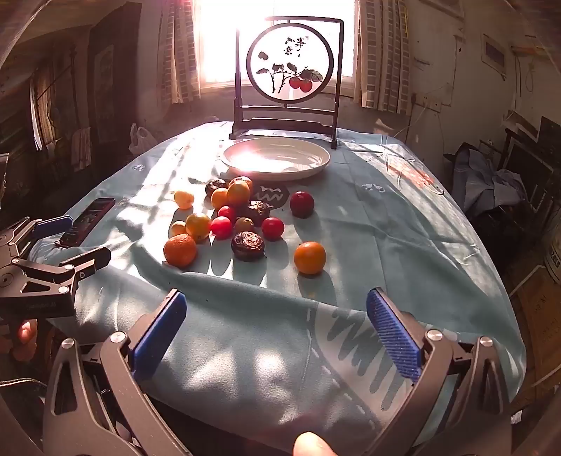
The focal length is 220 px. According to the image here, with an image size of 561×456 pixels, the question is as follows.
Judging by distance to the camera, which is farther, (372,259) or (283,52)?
(283,52)

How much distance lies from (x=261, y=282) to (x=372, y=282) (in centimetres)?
13.2

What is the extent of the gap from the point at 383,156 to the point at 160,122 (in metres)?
1.613

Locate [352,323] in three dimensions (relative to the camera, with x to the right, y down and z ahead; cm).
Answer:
(6.9, 8.7, 17.6)

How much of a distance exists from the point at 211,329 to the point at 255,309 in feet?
0.155

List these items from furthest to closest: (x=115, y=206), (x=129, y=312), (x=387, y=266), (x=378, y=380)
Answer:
(x=115, y=206)
(x=387, y=266)
(x=129, y=312)
(x=378, y=380)

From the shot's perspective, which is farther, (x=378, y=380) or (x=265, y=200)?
(x=265, y=200)

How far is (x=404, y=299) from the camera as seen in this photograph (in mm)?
211

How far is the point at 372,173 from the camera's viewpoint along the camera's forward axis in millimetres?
463

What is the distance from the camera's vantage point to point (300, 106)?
3.824 feet

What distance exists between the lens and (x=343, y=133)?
30.21 inches

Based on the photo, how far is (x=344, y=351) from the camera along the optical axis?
16.4cm

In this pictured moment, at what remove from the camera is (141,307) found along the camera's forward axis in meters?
0.184

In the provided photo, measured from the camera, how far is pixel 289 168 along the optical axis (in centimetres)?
47.9

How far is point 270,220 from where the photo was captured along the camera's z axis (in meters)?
0.298

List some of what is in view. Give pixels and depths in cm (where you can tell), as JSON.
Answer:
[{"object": "window", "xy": [217, 42]}, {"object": "round painted screen", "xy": [290, 63], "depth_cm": 54.9}]

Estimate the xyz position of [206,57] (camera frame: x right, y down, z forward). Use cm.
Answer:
(-47.9, -115.0, 105.1)

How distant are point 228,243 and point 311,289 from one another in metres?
0.130
